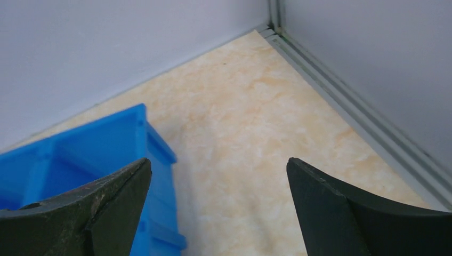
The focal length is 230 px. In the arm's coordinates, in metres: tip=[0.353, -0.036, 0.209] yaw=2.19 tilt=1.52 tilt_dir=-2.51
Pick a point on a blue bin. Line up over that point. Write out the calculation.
Blue bin: pixel (62, 162)
Spot straight below the gripper: (260, 233)
Error right in the image ≈ -0.266 m
Error up in the image ≈ 0.090 m
Image right, in the arm's axes = (cos(yaw), sin(yaw)) = (cos(2.19), sin(2.19)) = (-0.580, 0.814)
Image up, in the arm's axes = (-sin(yaw), cos(yaw)) = (-0.814, -0.580)
Move = error right × image right + error up × image up = -0.266 × (-0.580, 0.814) + 0.090 × (-0.814, -0.580) = (0.081, -0.269) m
Goal = tip + move = (0.353, -0.036) + (0.081, -0.269) = (0.434, -0.305) m
Distance to move = √(0.081² + (-0.269)²) = 0.281 m
Lined up to begin with (within 0.02 m)? 0.281 ≥ 0.02, so no
